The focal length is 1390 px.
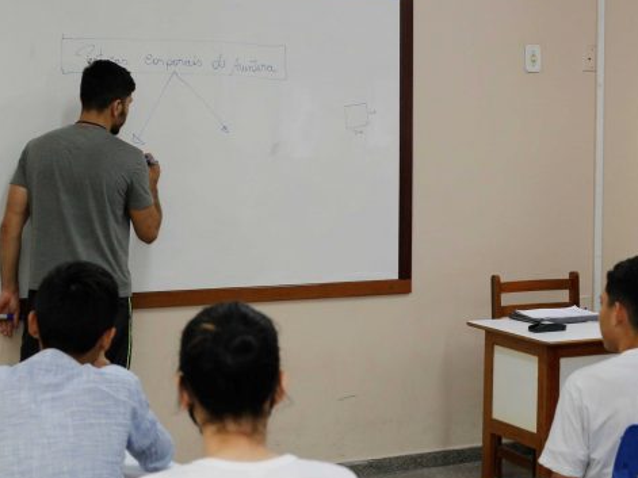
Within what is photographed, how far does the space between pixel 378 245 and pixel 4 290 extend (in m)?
1.56

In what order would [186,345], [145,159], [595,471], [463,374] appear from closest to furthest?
[186,345] < [595,471] < [145,159] < [463,374]

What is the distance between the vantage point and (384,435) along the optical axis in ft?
19.1

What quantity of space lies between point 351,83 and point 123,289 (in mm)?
1291

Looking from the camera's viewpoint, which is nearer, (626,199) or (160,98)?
(160,98)

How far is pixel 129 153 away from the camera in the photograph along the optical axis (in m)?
4.95

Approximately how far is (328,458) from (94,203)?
61.7 inches

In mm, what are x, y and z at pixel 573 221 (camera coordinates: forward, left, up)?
(6189, -1143, 80)

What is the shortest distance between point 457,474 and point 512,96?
164cm

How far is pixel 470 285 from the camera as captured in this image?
19.6 feet

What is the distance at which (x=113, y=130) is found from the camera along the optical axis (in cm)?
497

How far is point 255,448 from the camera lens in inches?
80.9

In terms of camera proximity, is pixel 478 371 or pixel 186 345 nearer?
pixel 186 345

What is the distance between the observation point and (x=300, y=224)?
557 centimetres

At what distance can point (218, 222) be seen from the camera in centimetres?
541

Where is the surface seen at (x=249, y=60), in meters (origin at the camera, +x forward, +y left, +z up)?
(5.41, 0.26, 0.68)

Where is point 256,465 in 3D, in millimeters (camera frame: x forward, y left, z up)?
(2002, 90, -327)

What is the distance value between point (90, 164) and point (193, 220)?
60cm

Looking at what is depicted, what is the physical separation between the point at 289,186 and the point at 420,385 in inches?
41.8

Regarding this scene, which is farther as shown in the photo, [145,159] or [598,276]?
[598,276]

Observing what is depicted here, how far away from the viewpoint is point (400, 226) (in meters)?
5.77

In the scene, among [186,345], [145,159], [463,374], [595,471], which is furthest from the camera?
[463,374]

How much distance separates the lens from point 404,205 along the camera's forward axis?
576cm
